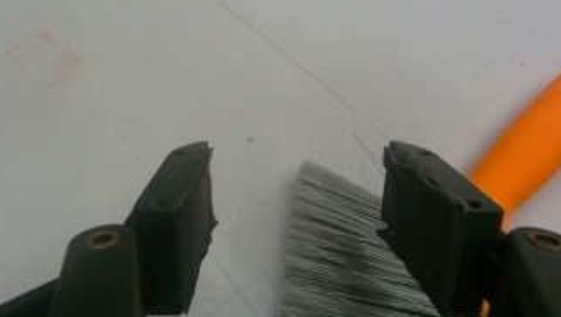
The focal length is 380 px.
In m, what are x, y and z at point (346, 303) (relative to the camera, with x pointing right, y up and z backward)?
(0.024, -0.053, -0.141)

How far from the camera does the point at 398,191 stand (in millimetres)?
92

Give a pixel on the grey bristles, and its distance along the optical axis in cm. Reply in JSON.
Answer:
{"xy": [349, 282], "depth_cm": 14.5}

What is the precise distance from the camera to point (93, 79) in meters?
0.20

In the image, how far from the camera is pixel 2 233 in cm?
15.6

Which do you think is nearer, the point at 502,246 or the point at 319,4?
the point at 502,246

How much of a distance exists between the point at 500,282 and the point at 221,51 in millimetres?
173

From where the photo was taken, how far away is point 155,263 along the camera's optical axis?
72 mm

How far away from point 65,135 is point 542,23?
10.12 inches

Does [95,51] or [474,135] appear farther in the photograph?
[95,51]

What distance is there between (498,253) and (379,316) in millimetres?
79

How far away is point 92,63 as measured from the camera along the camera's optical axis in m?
0.20

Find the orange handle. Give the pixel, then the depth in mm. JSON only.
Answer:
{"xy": [540, 146], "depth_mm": 159}

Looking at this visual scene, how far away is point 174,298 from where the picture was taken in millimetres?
73

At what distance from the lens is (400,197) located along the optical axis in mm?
92

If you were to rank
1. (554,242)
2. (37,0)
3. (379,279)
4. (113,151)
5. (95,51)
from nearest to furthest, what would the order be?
(554,242) < (379,279) < (113,151) < (95,51) < (37,0)

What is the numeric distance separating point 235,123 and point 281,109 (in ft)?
0.08

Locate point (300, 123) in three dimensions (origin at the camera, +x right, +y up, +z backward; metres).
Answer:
(0.009, 0.017, -0.181)

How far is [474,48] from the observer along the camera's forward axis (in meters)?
0.20
